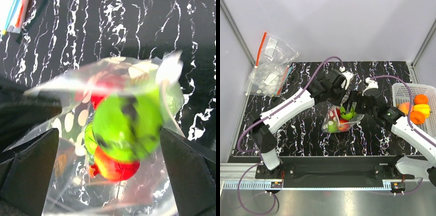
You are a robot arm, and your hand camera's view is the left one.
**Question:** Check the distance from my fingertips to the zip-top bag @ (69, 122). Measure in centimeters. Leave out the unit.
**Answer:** 27.9

